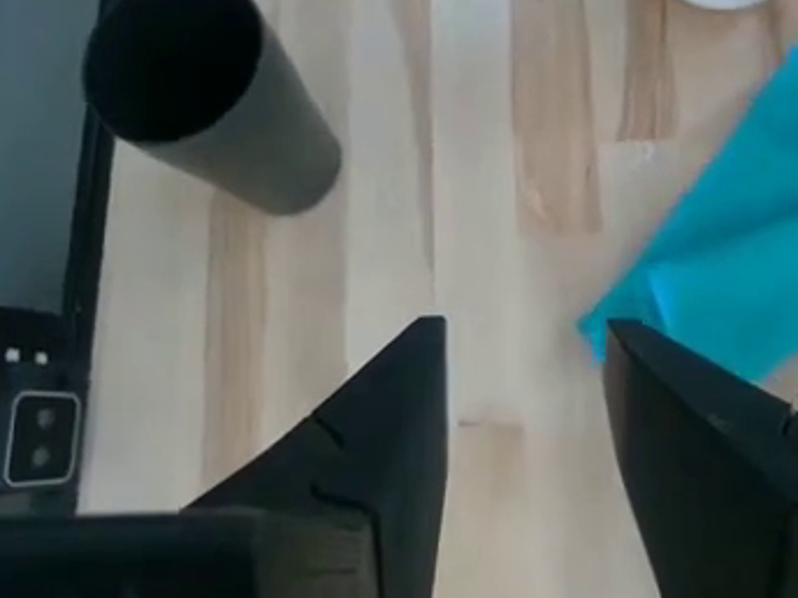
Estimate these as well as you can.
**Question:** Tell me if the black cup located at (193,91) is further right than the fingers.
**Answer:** Nope.

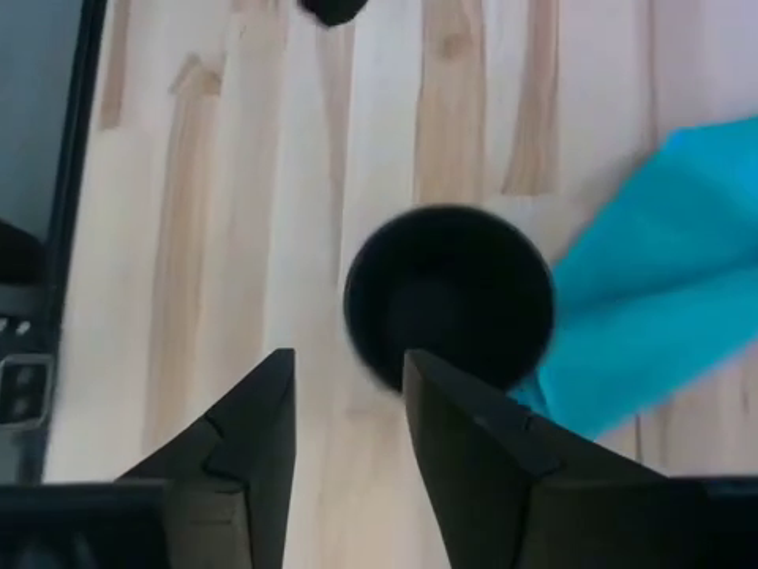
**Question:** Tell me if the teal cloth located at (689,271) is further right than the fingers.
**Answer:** Yep.

